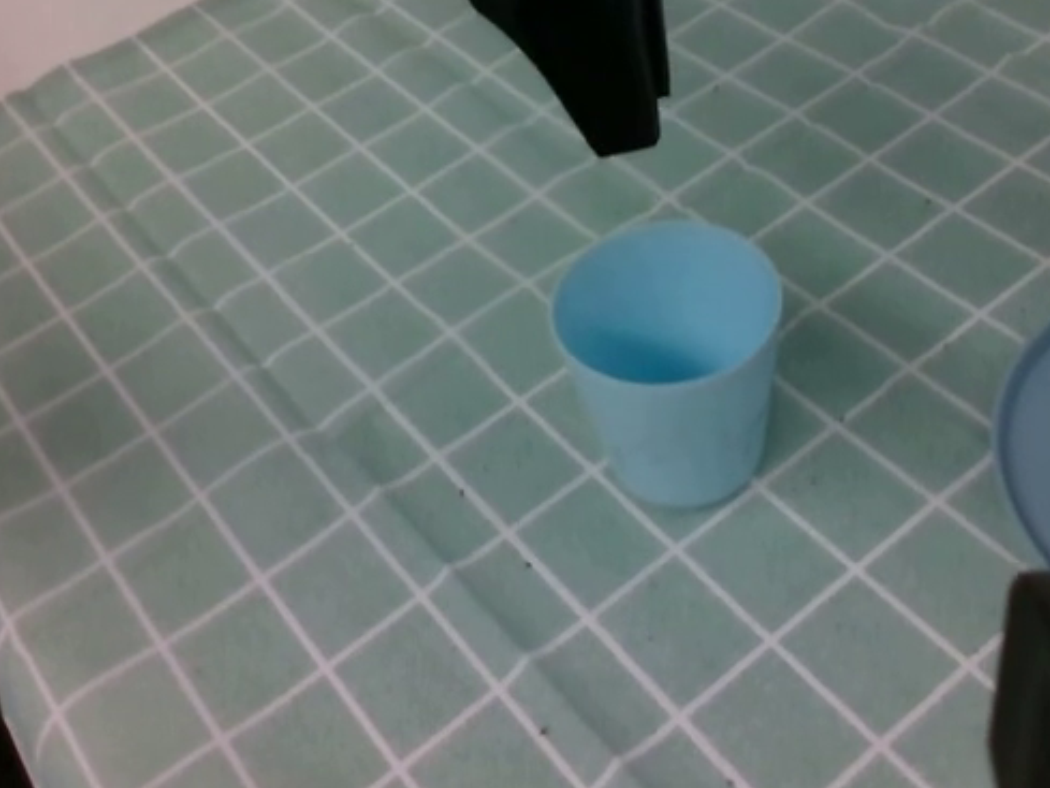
Q1. Looking at the picture, what's the actual width of the cup?
a: 0.07 meters b: 0.03 meters
A1. a: 0.07 meters

Q2. What's the z-distance of the cup from the camera?
a: 0.71 meters b: 0.31 meters c: 0.47 meters d: 0.20 meters
A2. c: 0.47 meters

Q3. What's the physical length of the cup?
a: 0.10 meters b: 0.06 meters
A3. a: 0.10 meters

